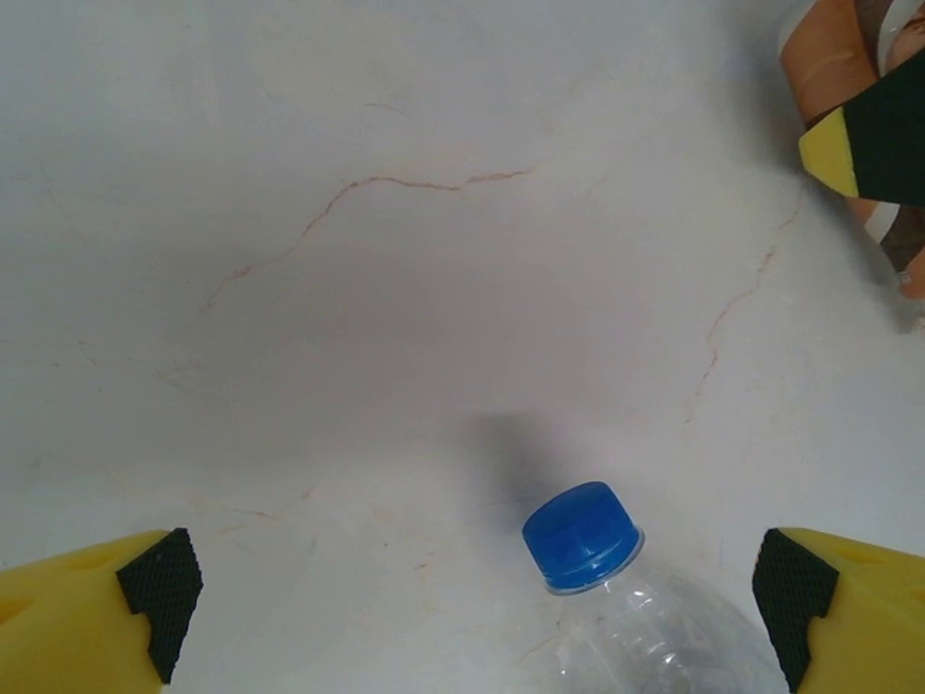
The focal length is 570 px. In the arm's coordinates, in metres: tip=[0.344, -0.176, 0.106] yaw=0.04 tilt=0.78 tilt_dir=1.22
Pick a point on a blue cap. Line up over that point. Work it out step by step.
Blue cap: pixel (581, 537)
Going straight down, the gripper lands at: (370, 531)
Gap right in the picture ≈ 0.050 m
Gap up in the picture ≈ 0.000 m
Picture right, in the arm's axes = (cos(yaw), sin(yaw)) = (cos(0.04), sin(0.04)) = (0.999, 0.040)
Picture up, in the arm's axes = (-sin(yaw), cos(yaw)) = (-0.040, 0.999)
Move = gap right * picture right + gap up * picture up = 0.050 * (0.999, 0.040) + 0.000 * (-0.040, 0.999) = (0.050, 0.002) m
Target = tip + move = (0.344, -0.176) + (0.050, 0.002) = (0.394, -0.174) m
Distance to move = sqrt(0.050^2 + 0.002^2) = 0.050 m
Lined up before the move (within 0.02 m)? 0.050 >= 0.02, so no
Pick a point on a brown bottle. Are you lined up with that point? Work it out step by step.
Brown bottle: pixel (846, 74)
Going straight down, the gripper lands at: (370, 531)
Gap right in the picture ≈ 0.181 m
Gap up in the picture ≈ 0.176 m
Picture right, in the arm's axes = (cos(yaw), sin(yaw)) = (cos(0.04), sin(0.04)) = (0.999, 0.040)
Picture up, in the arm's axes = (-sin(yaw), cos(yaw)) = (-0.040, 0.999)
Move = gap right * picture right + gap up * picture up = 0.181 * (0.999, 0.040) + 0.176 * (-0.040, 0.999) = (0.174, 0.183) m
Target = tip + move = (0.344, -0.176) + (0.174, 0.183) = (0.518, 0.007) m
Distance to move = sqrt(0.174^2 + 0.183^2) = 0.253 m
Lined up (within 0.02 m)? 0.253 >= 0.02, so no
